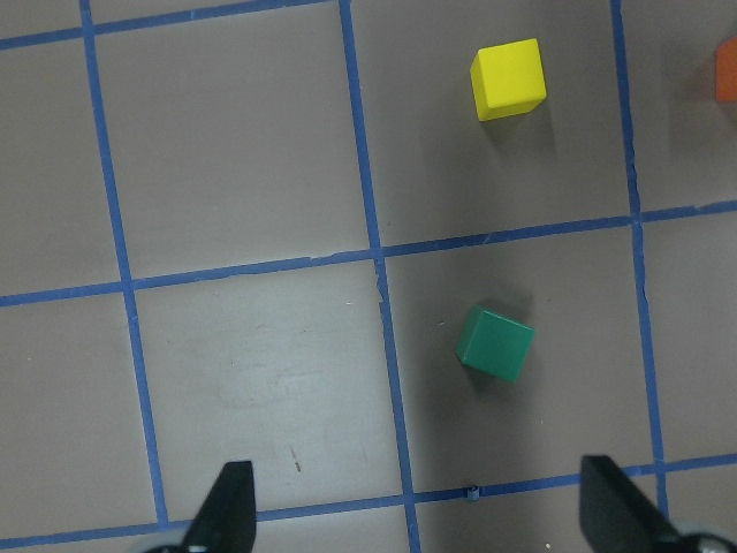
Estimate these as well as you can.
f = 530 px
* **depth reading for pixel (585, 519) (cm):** 14.2
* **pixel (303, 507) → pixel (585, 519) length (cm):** 42.3
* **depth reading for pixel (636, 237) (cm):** 49.3
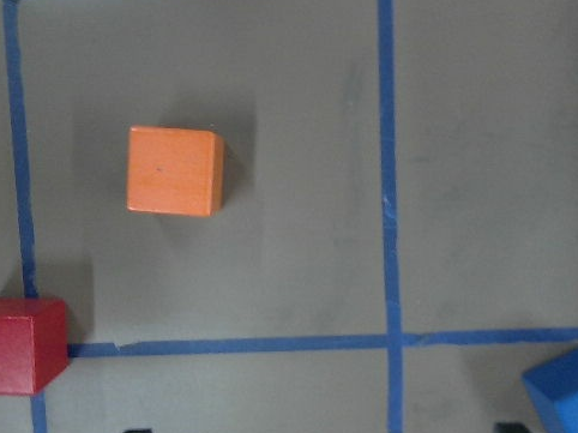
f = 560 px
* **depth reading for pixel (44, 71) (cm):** 36.4
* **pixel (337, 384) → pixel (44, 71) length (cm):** 28.4
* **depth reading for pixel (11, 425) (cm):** 37.9
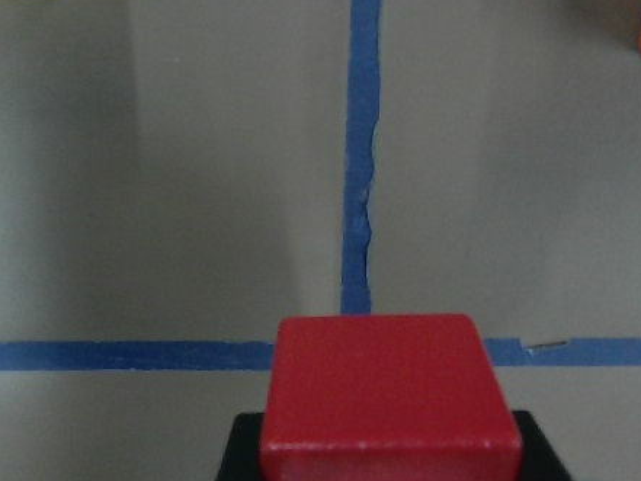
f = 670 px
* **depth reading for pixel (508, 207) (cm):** 21.0
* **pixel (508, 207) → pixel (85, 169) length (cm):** 13.0
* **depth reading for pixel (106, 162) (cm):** 20.1
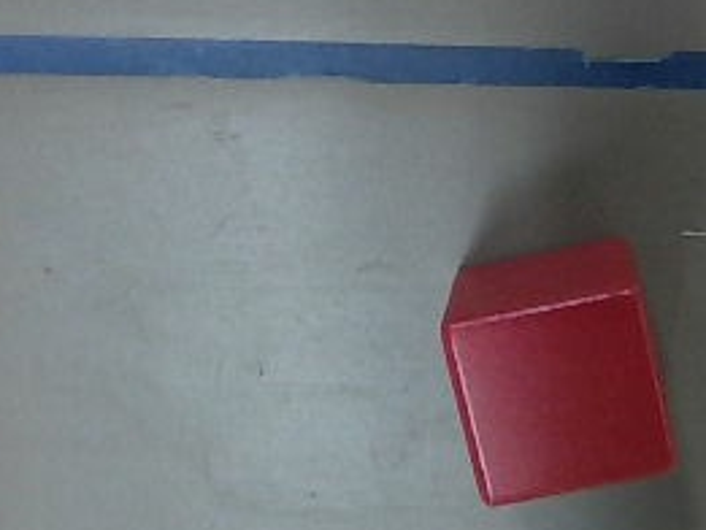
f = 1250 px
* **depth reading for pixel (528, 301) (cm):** 29.5
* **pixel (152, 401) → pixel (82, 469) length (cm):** 3.0
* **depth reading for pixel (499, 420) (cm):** 29.6
